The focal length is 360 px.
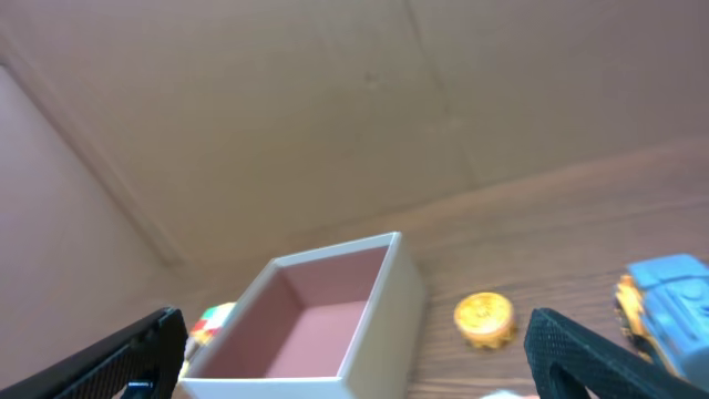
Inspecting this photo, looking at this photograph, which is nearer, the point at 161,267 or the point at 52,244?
the point at 52,244

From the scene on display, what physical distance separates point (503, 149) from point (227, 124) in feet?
1.712

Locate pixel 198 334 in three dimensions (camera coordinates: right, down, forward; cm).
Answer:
(-21.4, 19.1, 50.2)

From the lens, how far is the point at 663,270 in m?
0.241

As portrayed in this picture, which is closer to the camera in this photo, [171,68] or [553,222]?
[553,222]

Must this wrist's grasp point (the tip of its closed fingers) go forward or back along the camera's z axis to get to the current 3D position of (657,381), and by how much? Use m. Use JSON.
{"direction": "back", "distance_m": 0.037}

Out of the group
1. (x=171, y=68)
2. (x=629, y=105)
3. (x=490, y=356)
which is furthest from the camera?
(x=171, y=68)

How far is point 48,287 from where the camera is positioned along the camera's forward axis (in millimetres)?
823

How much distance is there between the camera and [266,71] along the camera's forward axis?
64.6 centimetres

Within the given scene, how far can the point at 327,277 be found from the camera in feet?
1.565

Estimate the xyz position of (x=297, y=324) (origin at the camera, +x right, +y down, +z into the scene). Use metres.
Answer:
(-0.075, 0.175, 0.499)

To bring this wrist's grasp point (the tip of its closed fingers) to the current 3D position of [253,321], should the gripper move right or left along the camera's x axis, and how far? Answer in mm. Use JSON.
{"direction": "left", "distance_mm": 119}

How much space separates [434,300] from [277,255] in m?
0.426

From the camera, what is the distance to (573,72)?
493mm

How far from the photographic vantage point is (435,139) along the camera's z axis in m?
0.603

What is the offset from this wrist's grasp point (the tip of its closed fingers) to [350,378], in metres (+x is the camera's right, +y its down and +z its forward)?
(0.000, 0.095, 0.163)

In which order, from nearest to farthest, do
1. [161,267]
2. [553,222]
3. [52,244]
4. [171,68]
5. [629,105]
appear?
[553,222] < [629,105] < [171,68] < [52,244] < [161,267]

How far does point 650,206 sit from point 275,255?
630mm

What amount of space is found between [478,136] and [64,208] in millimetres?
970

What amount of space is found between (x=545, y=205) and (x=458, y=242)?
5.06 inches

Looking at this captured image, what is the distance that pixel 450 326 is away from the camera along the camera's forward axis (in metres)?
0.373

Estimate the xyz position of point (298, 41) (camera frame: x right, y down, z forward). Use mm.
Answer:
(-89, -263, 602)

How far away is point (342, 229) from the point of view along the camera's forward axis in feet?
2.392

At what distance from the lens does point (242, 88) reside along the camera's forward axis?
678 millimetres

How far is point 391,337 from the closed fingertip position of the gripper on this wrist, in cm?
25.3

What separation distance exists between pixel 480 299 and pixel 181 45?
678 millimetres

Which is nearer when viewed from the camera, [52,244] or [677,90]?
[677,90]
